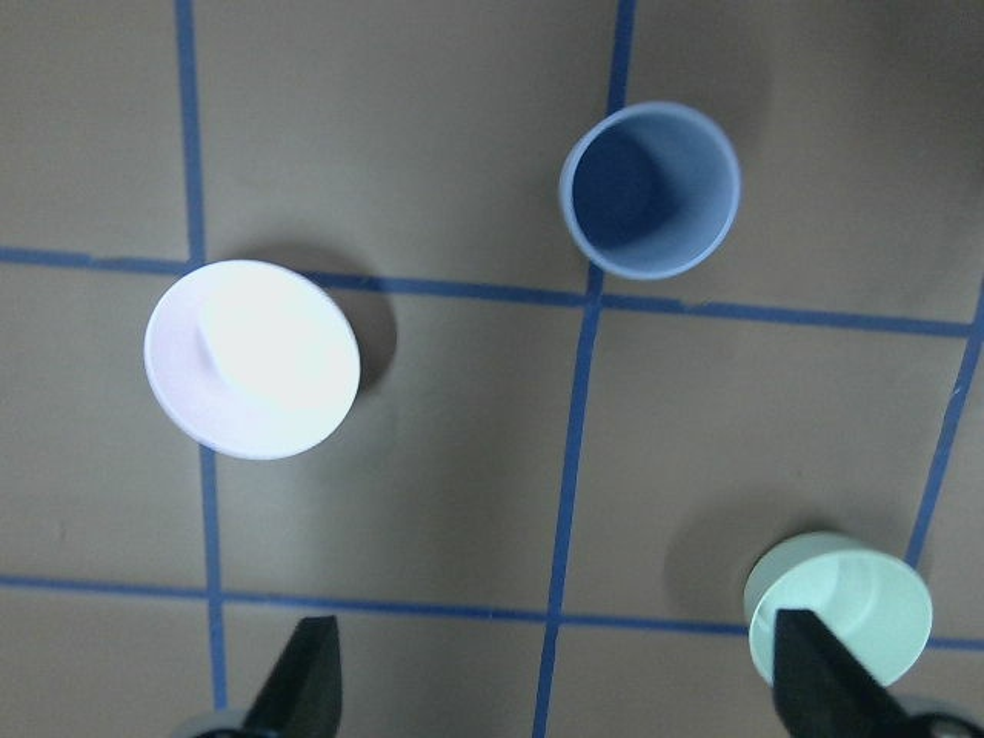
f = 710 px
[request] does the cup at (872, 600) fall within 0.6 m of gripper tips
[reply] yep
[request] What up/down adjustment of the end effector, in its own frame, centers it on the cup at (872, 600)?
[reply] down by 0.142 m
